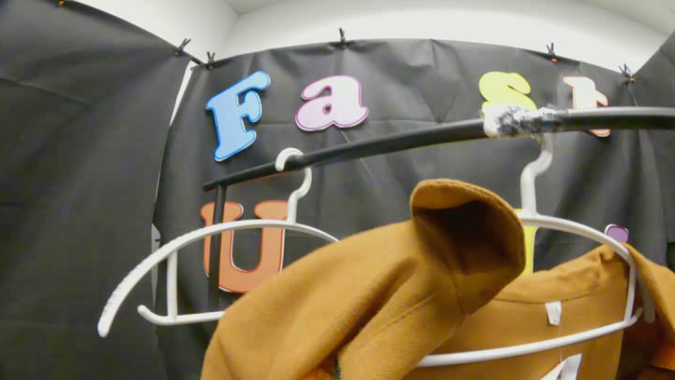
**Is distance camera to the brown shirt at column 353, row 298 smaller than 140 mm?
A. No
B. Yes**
B

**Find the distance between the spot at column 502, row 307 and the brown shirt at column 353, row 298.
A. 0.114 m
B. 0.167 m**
A

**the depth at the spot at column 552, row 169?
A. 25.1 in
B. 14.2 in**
A

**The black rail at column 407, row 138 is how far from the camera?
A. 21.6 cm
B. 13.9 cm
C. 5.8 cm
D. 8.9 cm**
A

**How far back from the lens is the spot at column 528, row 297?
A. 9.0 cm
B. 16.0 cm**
B

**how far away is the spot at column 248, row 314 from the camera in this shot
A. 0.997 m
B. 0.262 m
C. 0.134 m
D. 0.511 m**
C

